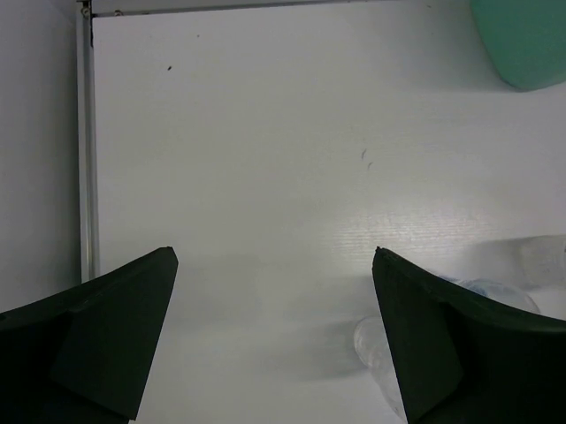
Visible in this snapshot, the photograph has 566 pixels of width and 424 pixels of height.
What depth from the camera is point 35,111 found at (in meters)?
0.479

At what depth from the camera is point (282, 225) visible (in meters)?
0.445

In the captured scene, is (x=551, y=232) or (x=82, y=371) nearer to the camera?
(x=82, y=371)

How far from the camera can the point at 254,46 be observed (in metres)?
0.467

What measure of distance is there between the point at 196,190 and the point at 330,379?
11.47 inches

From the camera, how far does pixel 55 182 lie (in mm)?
507

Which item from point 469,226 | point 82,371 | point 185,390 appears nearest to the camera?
point 82,371

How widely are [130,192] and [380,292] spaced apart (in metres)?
0.392

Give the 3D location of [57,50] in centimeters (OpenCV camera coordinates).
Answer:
(-34.7, -24.6, 52.1)

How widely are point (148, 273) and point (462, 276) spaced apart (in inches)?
16.89

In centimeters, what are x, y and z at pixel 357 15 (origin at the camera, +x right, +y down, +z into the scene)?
(9.9, -27.3, 47.5)

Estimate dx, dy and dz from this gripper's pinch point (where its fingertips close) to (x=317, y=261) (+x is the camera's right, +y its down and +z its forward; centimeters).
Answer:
(4.6, 4.4, 29.2)

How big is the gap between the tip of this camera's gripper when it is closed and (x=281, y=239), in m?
0.294

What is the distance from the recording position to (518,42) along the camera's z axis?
0.408 m

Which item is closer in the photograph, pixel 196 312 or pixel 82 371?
pixel 82 371

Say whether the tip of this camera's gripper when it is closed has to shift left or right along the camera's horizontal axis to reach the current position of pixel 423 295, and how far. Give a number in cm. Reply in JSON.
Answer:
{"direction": "right", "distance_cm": 4.4}

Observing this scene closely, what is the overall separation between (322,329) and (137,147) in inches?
13.11

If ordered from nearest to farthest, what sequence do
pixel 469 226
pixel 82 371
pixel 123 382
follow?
pixel 82 371 < pixel 123 382 < pixel 469 226

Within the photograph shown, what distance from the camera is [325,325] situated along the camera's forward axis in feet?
1.424

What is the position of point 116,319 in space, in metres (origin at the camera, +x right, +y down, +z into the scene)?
(-0.049, 0.031, 0.100)

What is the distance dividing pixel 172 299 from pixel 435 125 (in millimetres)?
410

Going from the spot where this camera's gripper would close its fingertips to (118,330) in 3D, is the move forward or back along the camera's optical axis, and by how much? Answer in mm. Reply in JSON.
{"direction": "back", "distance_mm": 48}

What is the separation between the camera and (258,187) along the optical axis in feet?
1.471

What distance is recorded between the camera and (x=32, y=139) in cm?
47.1

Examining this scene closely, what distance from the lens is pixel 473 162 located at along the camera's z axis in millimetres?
459

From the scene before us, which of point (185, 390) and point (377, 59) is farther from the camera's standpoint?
point (377, 59)

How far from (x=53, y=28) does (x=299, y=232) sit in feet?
1.597
